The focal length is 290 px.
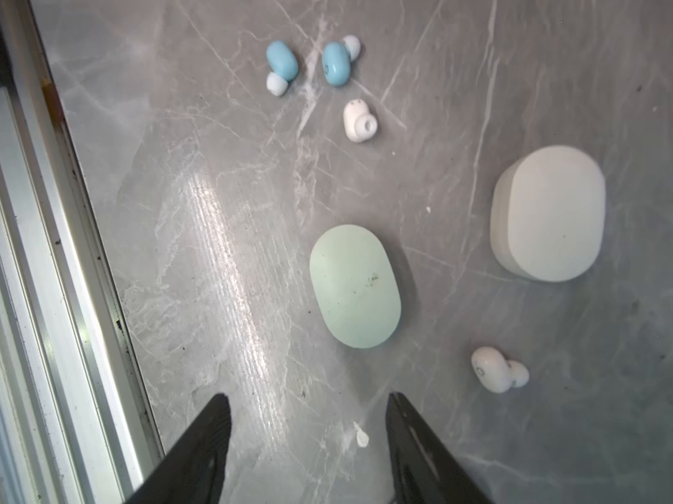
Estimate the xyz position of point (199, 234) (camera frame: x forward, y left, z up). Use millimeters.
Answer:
(174, 87, 10)

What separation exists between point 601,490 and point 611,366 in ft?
0.195

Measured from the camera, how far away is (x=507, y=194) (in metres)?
0.147

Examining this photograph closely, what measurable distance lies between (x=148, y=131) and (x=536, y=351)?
0.261m

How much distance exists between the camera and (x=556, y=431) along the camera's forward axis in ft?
0.547

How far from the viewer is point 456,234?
0.553ft

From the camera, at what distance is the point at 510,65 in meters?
0.168

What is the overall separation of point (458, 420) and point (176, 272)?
18.4 centimetres

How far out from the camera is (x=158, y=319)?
0.175 meters

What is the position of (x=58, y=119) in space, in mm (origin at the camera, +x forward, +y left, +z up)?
(184, 200, 89)

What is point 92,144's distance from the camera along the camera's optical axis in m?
0.177

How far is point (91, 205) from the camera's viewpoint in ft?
0.596

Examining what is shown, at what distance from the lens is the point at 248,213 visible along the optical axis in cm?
17.3

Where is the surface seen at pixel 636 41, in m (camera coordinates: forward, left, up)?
(0.166, -0.157, 0.104)

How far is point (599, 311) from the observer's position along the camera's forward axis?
16.6cm

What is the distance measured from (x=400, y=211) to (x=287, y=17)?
5.21 inches

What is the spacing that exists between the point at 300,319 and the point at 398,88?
14.0 centimetres

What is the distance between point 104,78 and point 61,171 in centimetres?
6.8
